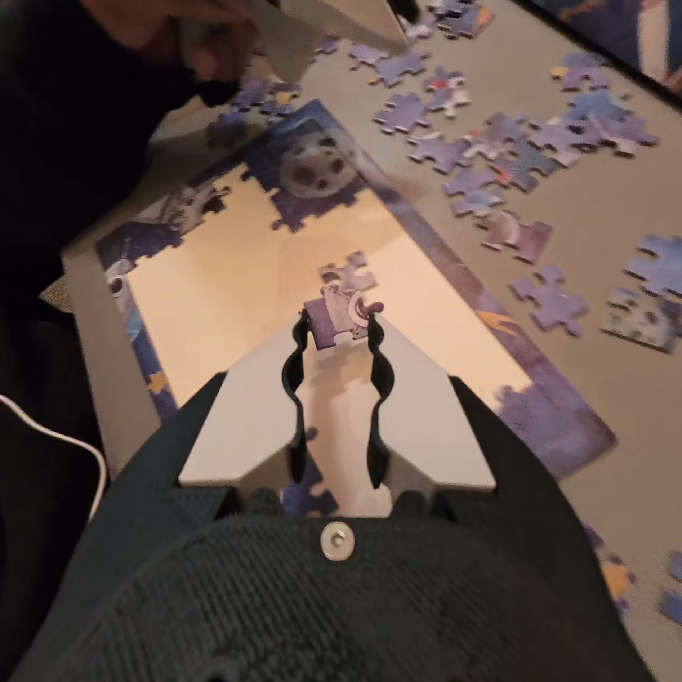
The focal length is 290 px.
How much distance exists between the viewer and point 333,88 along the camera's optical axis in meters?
0.23

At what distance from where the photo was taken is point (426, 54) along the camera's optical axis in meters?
0.22

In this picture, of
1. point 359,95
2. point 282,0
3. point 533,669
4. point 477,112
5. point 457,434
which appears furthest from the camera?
point 359,95

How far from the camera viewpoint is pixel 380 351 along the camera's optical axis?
0.342ft

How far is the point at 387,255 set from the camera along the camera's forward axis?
191 millimetres

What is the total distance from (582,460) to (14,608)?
0.986ft

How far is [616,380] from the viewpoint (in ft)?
0.50

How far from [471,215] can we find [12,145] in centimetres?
31.1

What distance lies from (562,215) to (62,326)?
37.7cm

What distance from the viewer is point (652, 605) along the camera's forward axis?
128 mm

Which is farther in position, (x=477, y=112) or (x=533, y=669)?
(x=477, y=112)

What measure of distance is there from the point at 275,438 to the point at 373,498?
11.0cm

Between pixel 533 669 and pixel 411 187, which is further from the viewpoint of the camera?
pixel 411 187

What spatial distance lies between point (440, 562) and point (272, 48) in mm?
232

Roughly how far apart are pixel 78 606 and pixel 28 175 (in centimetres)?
29.4

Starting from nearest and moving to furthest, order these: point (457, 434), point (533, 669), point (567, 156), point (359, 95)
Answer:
1. point (533, 669)
2. point (457, 434)
3. point (567, 156)
4. point (359, 95)

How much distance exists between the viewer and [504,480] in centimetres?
6.3

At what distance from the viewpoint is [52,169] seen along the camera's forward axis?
21.2 centimetres

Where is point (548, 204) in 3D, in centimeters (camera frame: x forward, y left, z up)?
(18.1, -12.9, 8.5)

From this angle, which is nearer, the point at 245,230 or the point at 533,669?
the point at 533,669

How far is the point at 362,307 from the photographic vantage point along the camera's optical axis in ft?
0.51

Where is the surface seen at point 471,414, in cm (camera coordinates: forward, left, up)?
(7.9, -3.6, -2.0)

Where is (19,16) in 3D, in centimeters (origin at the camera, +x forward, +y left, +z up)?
(16.5, 18.4, 18.6)
